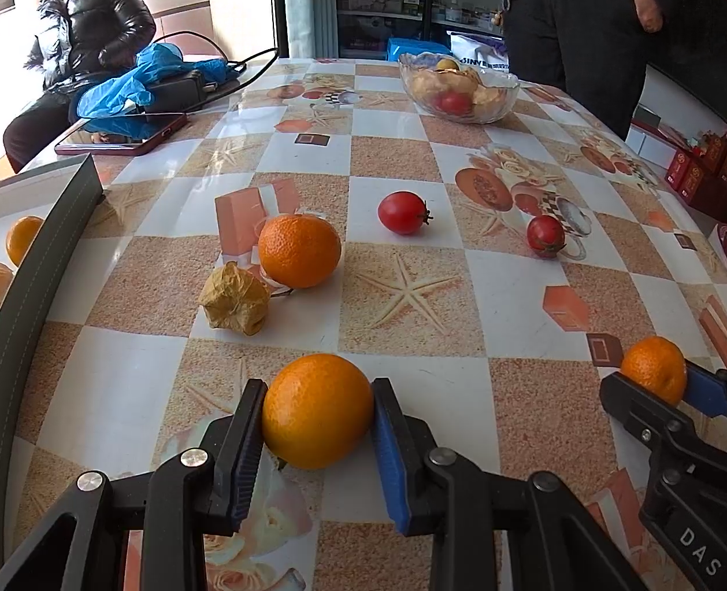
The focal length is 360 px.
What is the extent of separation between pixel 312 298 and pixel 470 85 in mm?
258

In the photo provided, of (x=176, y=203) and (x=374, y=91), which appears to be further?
(x=374, y=91)

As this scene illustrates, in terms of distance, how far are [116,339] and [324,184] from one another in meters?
0.153

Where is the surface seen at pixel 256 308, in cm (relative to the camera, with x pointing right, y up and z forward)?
(-4.1, -0.5, 13.2)

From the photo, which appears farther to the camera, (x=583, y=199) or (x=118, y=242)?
(x=583, y=199)

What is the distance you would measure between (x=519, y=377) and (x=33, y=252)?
244mm

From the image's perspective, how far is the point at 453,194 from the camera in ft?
0.730

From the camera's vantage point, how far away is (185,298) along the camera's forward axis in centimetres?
15.2

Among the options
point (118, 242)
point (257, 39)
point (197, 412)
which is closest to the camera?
point (197, 412)

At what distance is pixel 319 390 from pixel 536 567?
0.244ft

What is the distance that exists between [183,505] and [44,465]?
10.5 cm

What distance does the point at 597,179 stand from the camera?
276 millimetres

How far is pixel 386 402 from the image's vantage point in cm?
10.6

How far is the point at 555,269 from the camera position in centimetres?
18.7

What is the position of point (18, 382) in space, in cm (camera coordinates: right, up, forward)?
(-16.0, -4.1, 10.4)

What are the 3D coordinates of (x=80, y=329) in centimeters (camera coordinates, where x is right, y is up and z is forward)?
(-13.9, -1.7, 13.4)

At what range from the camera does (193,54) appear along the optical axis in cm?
118.3

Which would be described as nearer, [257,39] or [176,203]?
[176,203]

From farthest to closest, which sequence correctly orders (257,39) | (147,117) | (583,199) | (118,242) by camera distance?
1. (257,39)
2. (147,117)
3. (583,199)
4. (118,242)

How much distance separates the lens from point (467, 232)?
0.651ft

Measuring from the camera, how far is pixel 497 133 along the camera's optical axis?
30.5cm

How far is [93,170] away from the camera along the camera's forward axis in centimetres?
19.1

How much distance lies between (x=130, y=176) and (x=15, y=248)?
0.120m
